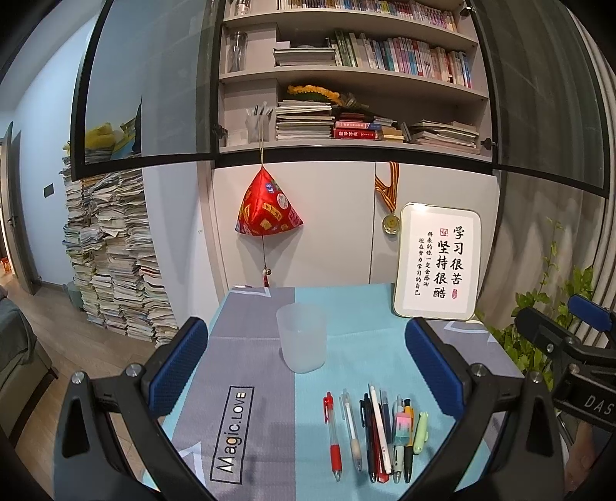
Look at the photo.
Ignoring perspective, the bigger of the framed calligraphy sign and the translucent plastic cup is the framed calligraphy sign.
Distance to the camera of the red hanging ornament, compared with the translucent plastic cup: farther.
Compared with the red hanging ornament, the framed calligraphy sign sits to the right in the photo.
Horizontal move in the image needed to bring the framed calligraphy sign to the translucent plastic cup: left.
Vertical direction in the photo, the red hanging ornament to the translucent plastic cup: down.
